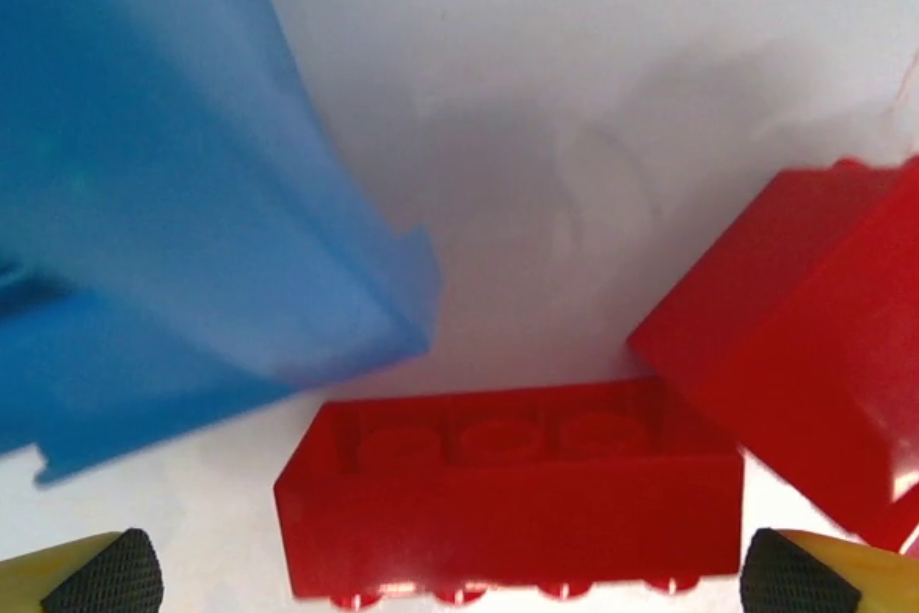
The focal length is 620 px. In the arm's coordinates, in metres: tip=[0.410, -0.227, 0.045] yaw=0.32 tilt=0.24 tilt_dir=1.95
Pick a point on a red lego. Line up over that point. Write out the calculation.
Red lego: pixel (560, 489)
Spot straight below the gripper: (448, 562)
Offset right in the image ~ 0.015 m
Offset up in the image ~ 0.015 m
Image right, in the arm's axes = (cos(yaw), sin(yaw)) = (cos(0.32), sin(0.32)) = (0.949, 0.315)
Image up, in the arm's axes = (-sin(yaw), cos(yaw)) = (-0.315, 0.949)
Move = offset right * image right + offset up * image up = 0.015 * (0.949, 0.315) + 0.015 * (-0.315, 0.949) = (0.010, 0.019) m
Goal = tip + move = (0.410, -0.227) + (0.010, 0.019) = (0.420, -0.208) m
Distance to move = sqrt(0.010**2 + 0.019**2) = 0.021 m
Lined up to begin with (within 0.02 m)? 0.021 >= 0.02, so no
